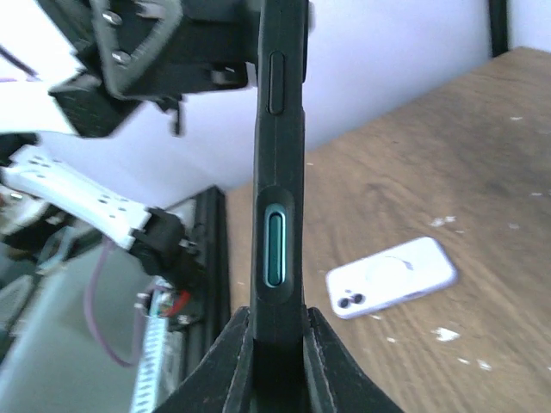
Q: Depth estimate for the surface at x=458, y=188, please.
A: 49 centimeters
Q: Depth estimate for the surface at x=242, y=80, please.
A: 27 centimeters
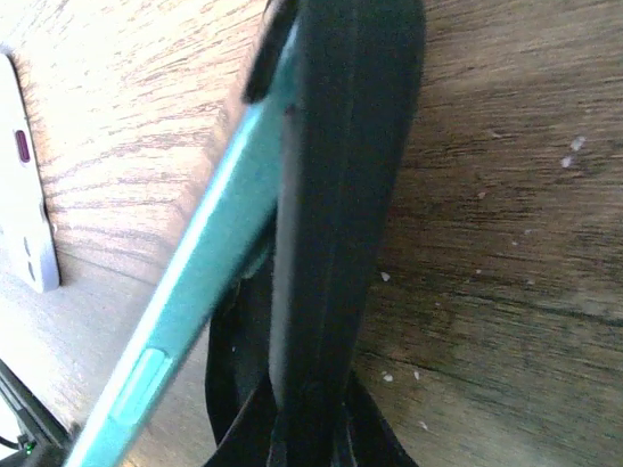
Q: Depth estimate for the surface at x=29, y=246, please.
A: 29 centimeters
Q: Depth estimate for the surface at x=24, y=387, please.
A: 51 centimeters
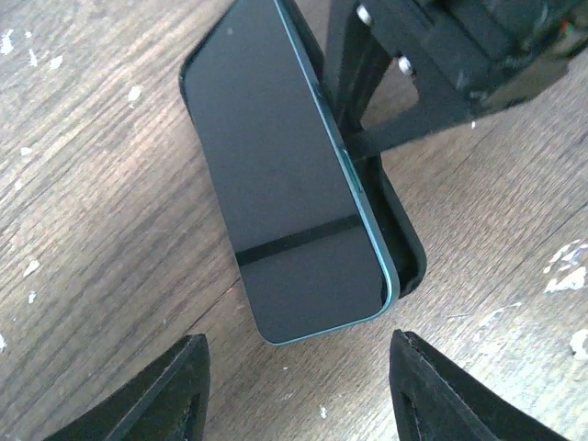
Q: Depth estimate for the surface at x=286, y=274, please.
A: 15 centimeters
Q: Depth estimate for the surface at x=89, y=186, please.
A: 21 centimeters
